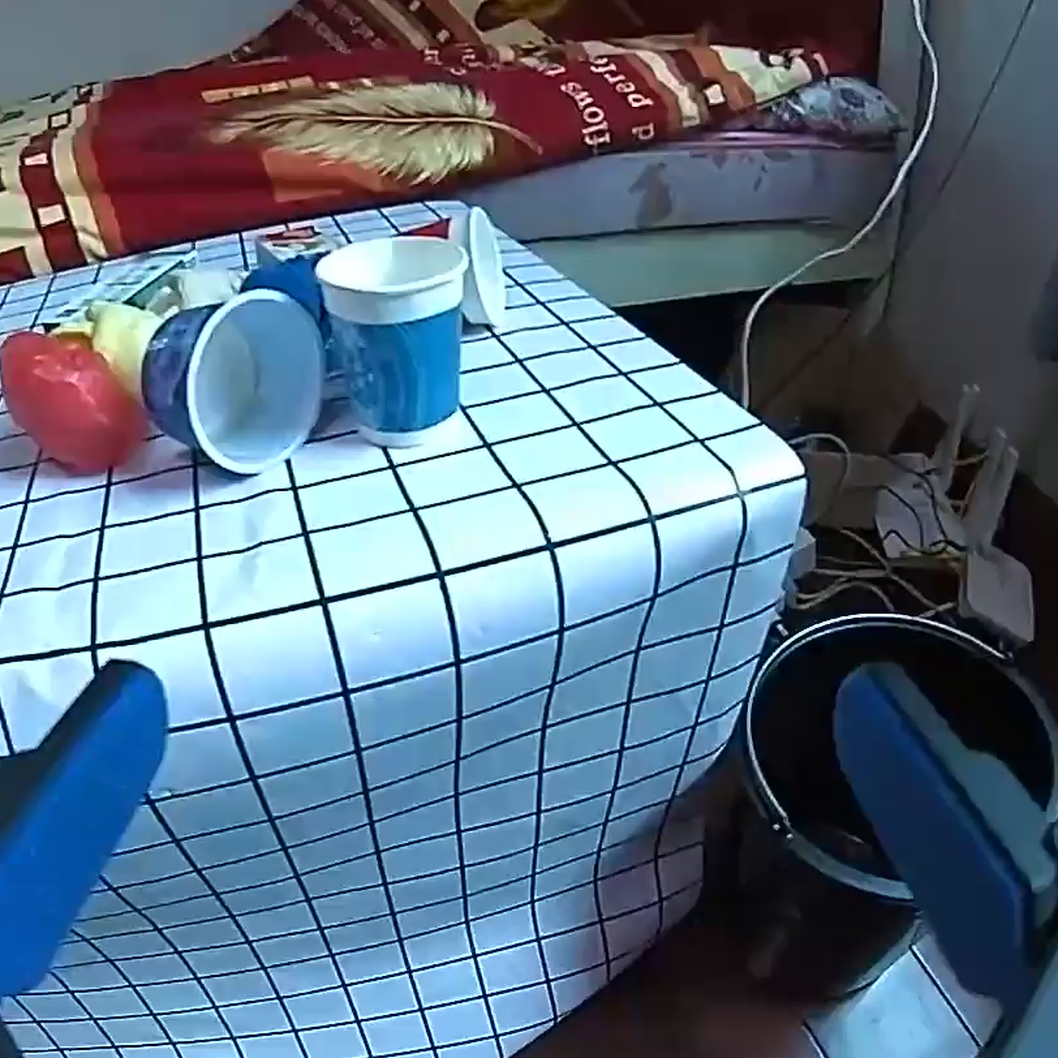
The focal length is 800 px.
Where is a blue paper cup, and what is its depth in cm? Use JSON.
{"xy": [390, 295], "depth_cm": 33.0}
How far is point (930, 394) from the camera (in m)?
1.12
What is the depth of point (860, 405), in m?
1.08
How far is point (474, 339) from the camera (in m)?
0.48
